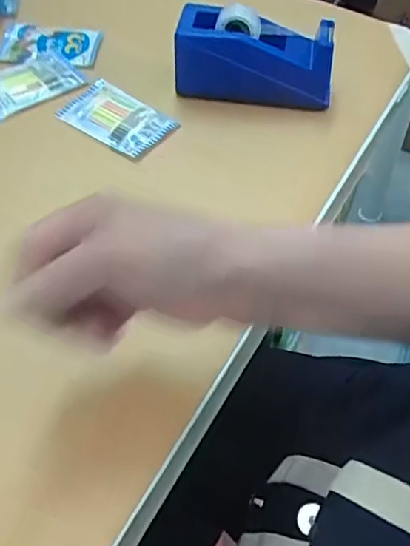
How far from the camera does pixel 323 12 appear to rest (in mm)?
673

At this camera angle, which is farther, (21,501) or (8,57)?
(8,57)

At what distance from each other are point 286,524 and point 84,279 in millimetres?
216

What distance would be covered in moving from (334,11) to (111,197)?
48.9 cm

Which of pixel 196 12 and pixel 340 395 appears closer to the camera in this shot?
pixel 340 395

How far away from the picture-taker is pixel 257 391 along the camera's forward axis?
47.7 centimetres

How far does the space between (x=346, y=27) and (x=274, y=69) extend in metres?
0.20

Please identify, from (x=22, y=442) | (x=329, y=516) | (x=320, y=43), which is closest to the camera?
(x=329, y=516)

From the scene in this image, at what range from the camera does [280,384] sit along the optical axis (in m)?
0.47

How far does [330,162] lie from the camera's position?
589 millimetres

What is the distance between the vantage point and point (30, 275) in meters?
0.30

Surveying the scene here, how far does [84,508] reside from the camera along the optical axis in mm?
351

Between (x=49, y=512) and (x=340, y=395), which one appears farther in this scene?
(x=340, y=395)

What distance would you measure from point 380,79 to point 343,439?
47.2 cm

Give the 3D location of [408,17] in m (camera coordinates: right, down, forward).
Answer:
(0.433, -0.545, 1.197)

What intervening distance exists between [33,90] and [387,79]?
0.43 meters

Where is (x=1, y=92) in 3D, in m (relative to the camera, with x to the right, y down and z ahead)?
(-0.197, -0.174, 0.555)

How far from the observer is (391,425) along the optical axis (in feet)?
1.48

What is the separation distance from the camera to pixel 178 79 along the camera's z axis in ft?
1.82

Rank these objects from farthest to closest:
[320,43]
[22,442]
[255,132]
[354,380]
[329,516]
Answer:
1. [255,132]
2. [320,43]
3. [354,380]
4. [22,442]
5. [329,516]

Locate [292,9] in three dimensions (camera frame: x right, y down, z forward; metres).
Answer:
(0.109, -0.327, 0.699)

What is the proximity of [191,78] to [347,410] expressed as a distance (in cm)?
33.7

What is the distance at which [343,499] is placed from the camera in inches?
12.67
